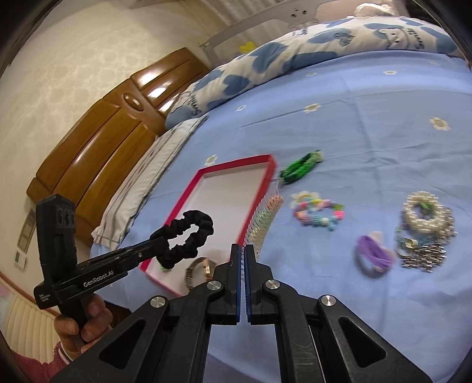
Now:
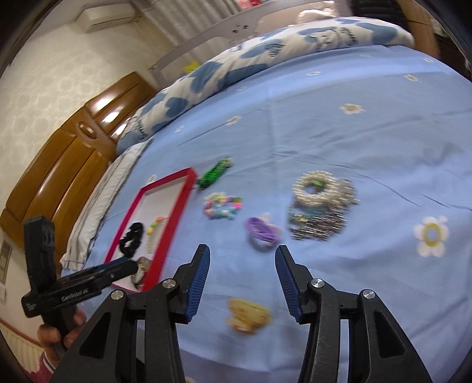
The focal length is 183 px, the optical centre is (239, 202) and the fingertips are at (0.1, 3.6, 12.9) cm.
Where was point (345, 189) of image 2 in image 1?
[448, 219]
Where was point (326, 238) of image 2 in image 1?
[430, 269]
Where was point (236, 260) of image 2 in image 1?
[339, 283]
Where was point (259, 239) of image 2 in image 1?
[374, 263]
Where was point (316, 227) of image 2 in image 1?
[423, 256]
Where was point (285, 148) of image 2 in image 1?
[383, 154]
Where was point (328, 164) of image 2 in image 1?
[429, 185]
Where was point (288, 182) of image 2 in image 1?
[393, 196]
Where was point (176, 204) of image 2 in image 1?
[256, 197]
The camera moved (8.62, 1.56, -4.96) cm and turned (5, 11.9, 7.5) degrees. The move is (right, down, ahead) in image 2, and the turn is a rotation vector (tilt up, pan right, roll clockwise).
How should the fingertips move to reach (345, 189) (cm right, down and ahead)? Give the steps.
Same point in image 1: (448, 219)
Lens distortion: too large to triangulate
Depth by eye ≈ 19.3 cm
Right of the camera ≈ 12.8 cm
Down from the camera ≈ -1.6 cm
From the fingertips = (right, down, depth) - fingertips = (12.8, -1.6, 19.3) - (0.1, 3.6, 12.9) = (12.7, -5.2, 6.4) cm
Would closing now pinch that exact spot? no
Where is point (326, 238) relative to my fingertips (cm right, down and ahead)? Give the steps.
Same point in image 1: (430, 269)
Lens distortion: too large to triangulate
Depth by eye ≈ 17.9 cm
Right of the camera ≈ 9.4 cm
Down from the camera ≈ 3.8 cm
From the fingertips = (right, down, depth) - fingertips = (9.4, 3.8, 17.9) - (0.1, 3.6, 12.9) = (9.3, 0.2, 5.0) cm
Would closing now pinch that exact spot? no
